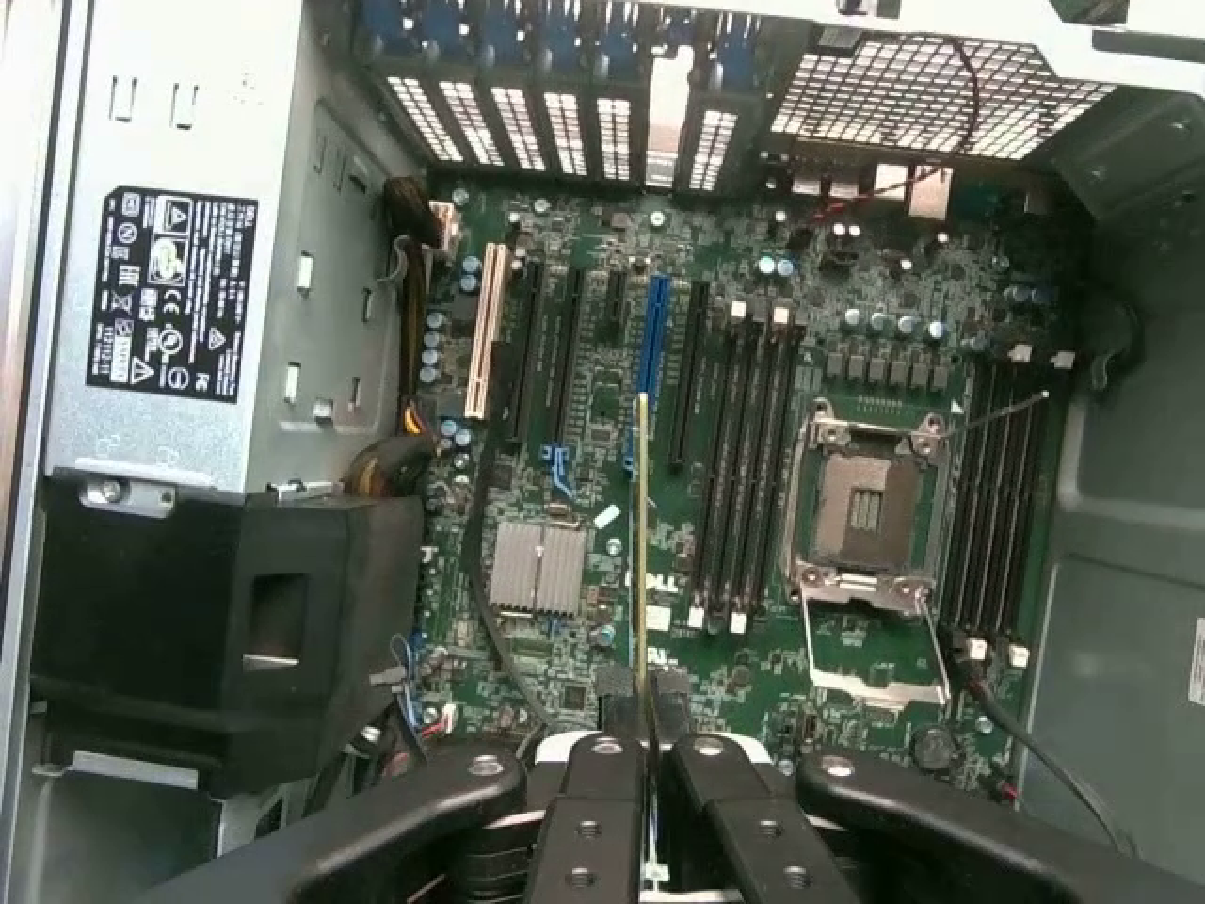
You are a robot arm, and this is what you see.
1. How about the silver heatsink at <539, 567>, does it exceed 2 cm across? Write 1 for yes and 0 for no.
1
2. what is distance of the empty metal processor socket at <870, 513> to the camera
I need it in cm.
roughly 36.7 cm
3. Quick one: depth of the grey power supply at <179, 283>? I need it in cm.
roughly 23.2 cm
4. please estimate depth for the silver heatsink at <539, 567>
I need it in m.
roughly 0.370 m
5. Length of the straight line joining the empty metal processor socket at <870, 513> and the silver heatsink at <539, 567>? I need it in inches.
roughly 6.6 in
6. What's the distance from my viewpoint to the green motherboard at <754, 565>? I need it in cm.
roughly 36.9 cm
